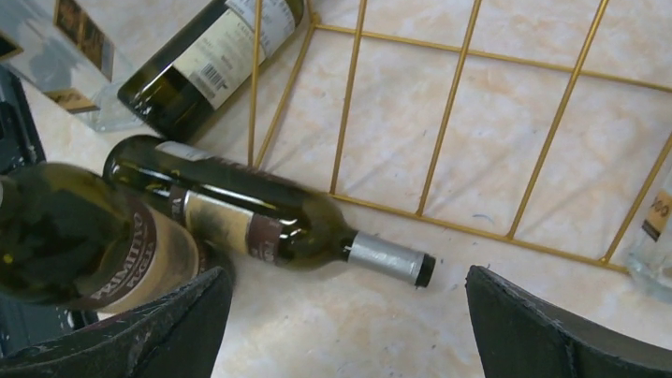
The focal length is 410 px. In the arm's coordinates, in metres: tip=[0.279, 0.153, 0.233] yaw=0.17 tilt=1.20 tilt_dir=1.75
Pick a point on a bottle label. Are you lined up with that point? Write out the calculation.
Bottle label: at (214, 63)
Spot straight below the gripper: (359, 326)
Offset right in the image ~ -0.134 m
Offset up in the image ~ 0.233 m
Image right, in the arm's axes = (cos(yaw), sin(yaw)) = (cos(0.17), sin(0.17)) = (0.986, 0.169)
Image up, in the arm's axes = (-sin(yaw), cos(yaw)) = (-0.169, 0.986)
Move = offset right * image right + offset up * image up = -0.134 * (0.986, 0.169) + 0.233 * (-0.169, 0.986) = (-0.172, 0.207) m
Target = tip + move = (0.279, 0.153) + (-0.172, 0.207) = (0.107, 0.360) m
Length of the move = sqrt((-0.172)**2 + 0.207**2) = 0.269 m
Lined up (within 0.02 m)? 0.269 >= 0.02, so no
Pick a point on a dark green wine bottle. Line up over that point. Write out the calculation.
Dark green wine bottle: at (71, 246)
Spot straight below the gripper: (359, 326)
Offset right in the image ~ -0.133 m
Offset up in the image ~ 0.021 m
Image right, in the arm's axes = (cos(yaw), sin(yaw)) = (cos(0.17), sin(0.17)) = (0.986, 0.169)
Image up, in the arm's axes = (-sin(yaw), cos(yaw)) = (-0.169, 0.986)
Move = offset right * image right + offset up * image up = -0.133 * (0.986, 0.169) + 0.021 * (-0.169, 0.986) = (-0.135, -0.002) m
Target = tip + move = (0.279, 0.153) + (-0.135, -0.002) = (0.144, 0.151) m
Length of the move = sqrt((-0.135)**2 + (-0.002)**2) = 0.135 m
Lined up to begin with (within 0.02 m)? 0.135 >= 0.02, so no
